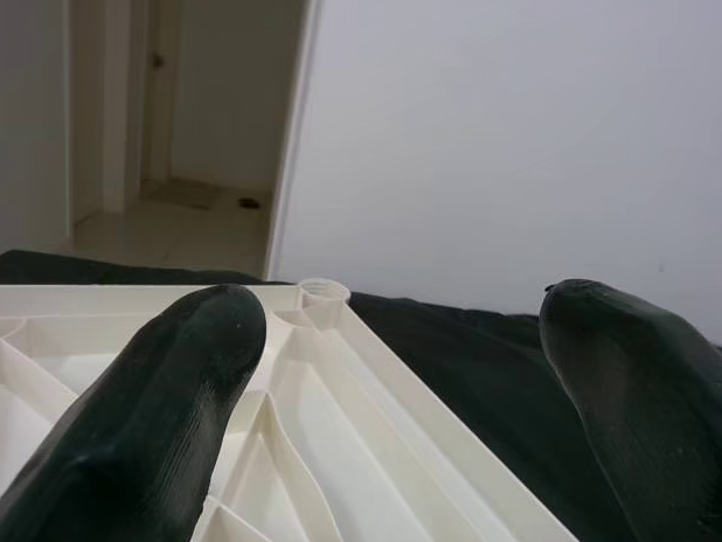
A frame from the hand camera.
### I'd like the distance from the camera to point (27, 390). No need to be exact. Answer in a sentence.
I'd say 26 cm.

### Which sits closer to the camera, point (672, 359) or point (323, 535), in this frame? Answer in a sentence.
Point (672, 359) is nearer.

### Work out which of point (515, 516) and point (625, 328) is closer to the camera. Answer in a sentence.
Point (625, 328) is nearer the lens.

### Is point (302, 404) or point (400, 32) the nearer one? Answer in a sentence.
The closer one is point (302, 404).

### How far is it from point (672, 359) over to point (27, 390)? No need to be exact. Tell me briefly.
Just about 31 cm.

